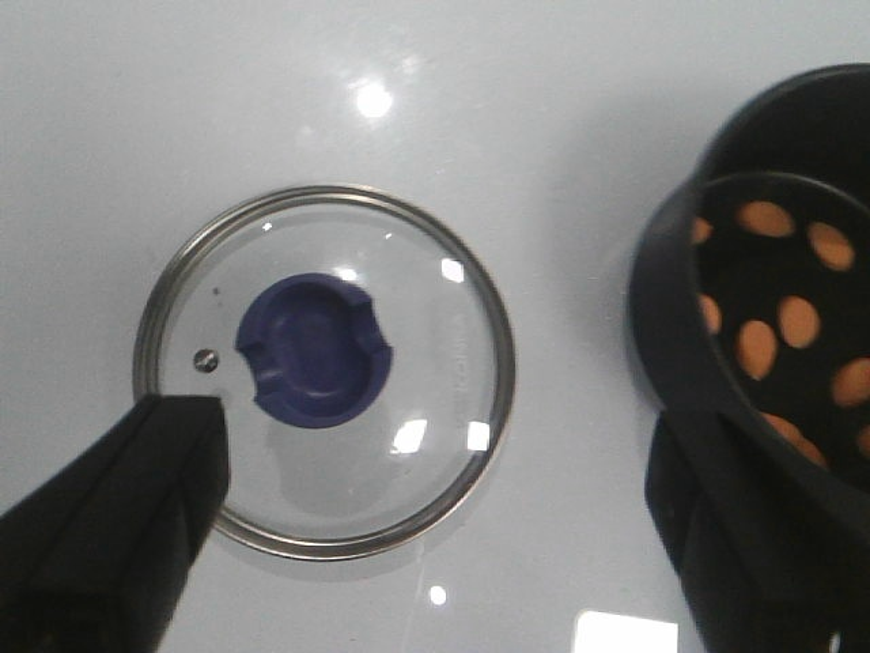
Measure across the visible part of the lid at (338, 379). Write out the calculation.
Actual size ≈ 17.4 cm
Edges: (234, 208), (429, 526)
Size in the image = √((429 − 234)² + (526 − 208)²) = 373 px
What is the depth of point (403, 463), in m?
0.31
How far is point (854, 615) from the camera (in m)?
0.07
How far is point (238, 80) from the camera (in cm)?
34.4
